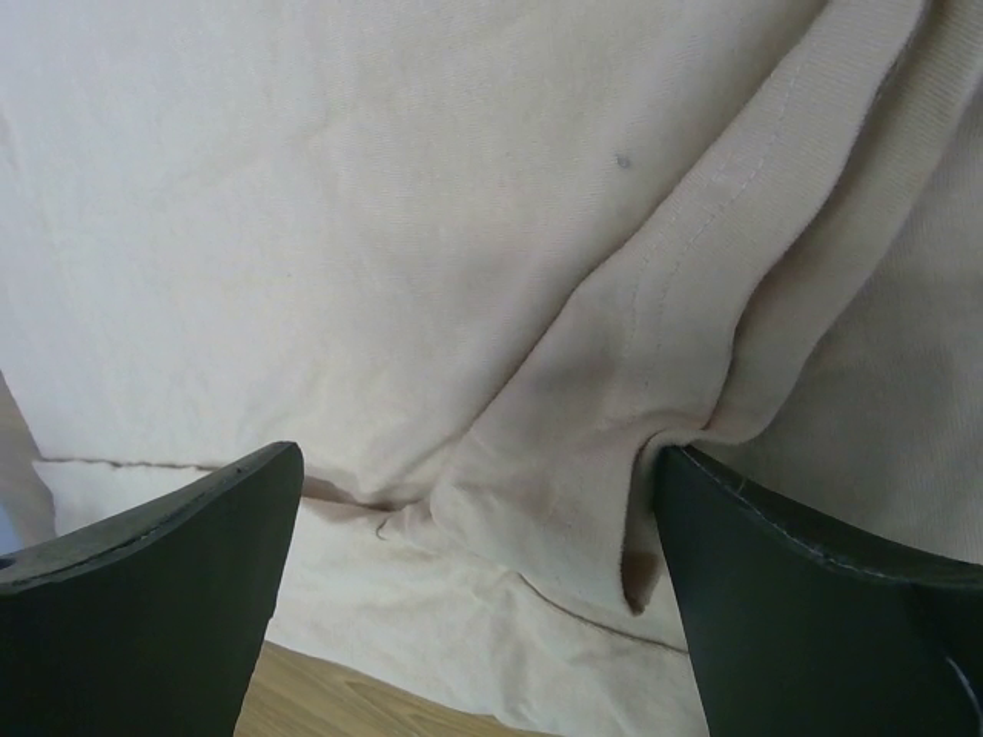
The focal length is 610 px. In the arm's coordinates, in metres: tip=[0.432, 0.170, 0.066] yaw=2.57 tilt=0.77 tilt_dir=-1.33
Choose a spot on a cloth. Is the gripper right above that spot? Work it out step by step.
Cloth: at (486, 252)
Where the gripper would land: (524, 417)
Offset right in the picture: about -0.018 m
Offset up in the picture: about 0.042 m
Picture right, in the arm's axes = (cos(yaw), sin(yaw)) = (cos(2.57), sin(2.57)) = (-0.841, 0.541)
Picture up, in the arm's axes = (-sin(yaw), cos(yaw)) = (-0.541, -0.841)
Move = offset right * picture right + offset up * picture up = -0.018 * (-0.841, 0.541) + 0.042 * (-0.541, -0.841) = (-0.008, -0.045) m
Target = tip + move = (0.432, 0.170) + (-0.008, -0.045) = (0.424, 0.125) m
Distance to move = sqrt((-0.008)^2 + (-0.045)^2) = 0.046 m
Lined up (within 0.02 m)? 0.046 >= 0.02, so no
